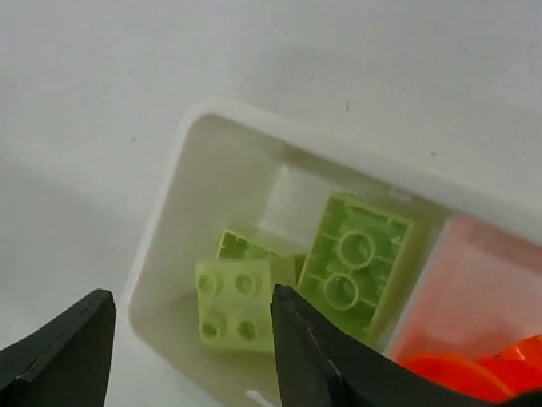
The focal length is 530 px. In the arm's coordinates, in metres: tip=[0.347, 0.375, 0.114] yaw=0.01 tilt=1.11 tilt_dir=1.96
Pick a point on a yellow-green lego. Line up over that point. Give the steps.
Yellow-green lego: pixel (232, 287)
Going straight down, the gripper lands at: (260, 296)
Offset right in the image ≈ -0.010 m
Offset up in the image ≈ 0.003 m
Image right, in the arm's axes = (cos(yaw), sin(yaw)) = (cos(0.01), sin(0.01)) = (1.000, 0.010)
Image up, in the arm's axes = (-sin(yaw), cos(yaw)) = (-0.010, 1.000)
Move = offset right × image right + offset up × image up = -0.010 × (1.000, 0.010) + 0.003 × (-0.010, 1.000) = (-0.010, 0.003) m
New position = tip + move = (0.347, 0.375) + (-0.010, 0.003) = (0.337, 0.378) m
Length of the move = √((-0.010)² + 0.003²) = 0.010 m
Lined up to begin with (within 0.02 m)? 0.010 < 0.02, so yes
